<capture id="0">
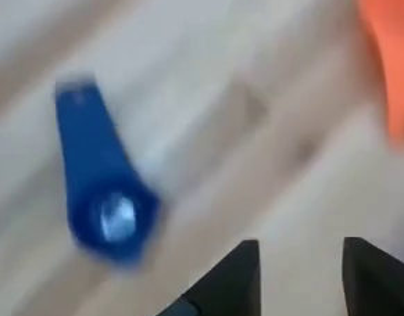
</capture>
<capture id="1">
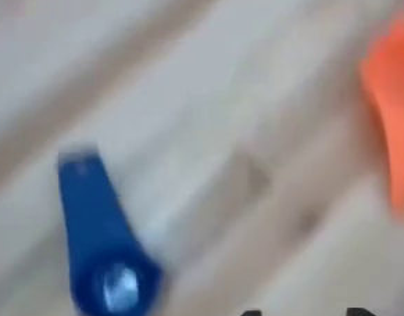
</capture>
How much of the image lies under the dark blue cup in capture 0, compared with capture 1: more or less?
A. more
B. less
A. more
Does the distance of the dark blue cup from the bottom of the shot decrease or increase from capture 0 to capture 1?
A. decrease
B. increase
A. decrease
